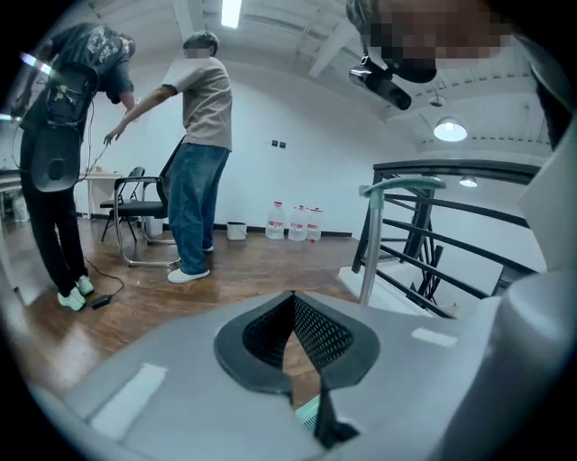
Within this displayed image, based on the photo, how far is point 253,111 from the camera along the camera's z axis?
4.727ft

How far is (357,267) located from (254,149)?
5.952ft

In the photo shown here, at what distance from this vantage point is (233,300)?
0.703 metres

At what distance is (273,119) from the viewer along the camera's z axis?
1.547 metres

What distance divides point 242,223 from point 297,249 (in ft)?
2.578

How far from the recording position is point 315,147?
181.8cm

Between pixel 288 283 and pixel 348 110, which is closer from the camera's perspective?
pixel 288 283

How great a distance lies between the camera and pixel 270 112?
1.505 m

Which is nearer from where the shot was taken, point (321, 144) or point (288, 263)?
point (288, 263)

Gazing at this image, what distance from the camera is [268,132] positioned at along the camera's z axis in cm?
159.4

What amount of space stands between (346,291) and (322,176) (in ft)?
5.461

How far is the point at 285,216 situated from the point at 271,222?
0.233 metres

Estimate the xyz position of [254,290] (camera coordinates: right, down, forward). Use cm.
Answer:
(-22.8, 39.8, 82.4)

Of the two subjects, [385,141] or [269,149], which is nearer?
[269,149]

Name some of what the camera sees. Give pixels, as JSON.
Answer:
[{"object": "chair", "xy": [144, 208]}, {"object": "pole", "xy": [369, 260]}]

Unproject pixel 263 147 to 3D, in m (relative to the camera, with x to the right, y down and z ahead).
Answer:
(-0.351, -1.098, 1.643)

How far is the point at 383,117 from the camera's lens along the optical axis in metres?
1.902

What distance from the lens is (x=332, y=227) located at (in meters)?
2.306
